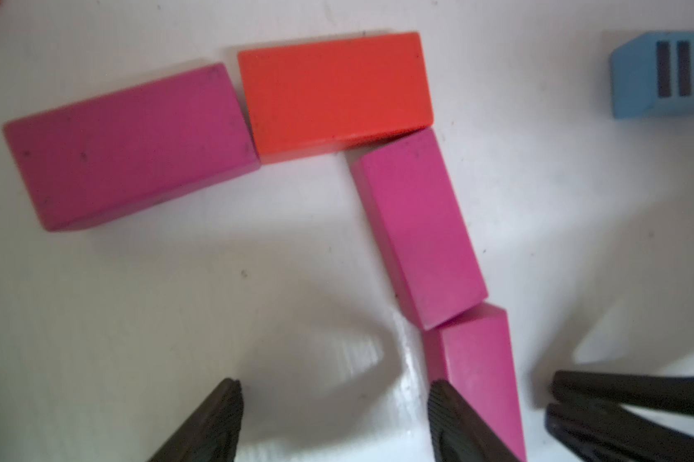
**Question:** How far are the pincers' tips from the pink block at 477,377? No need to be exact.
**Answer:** 5 cm.

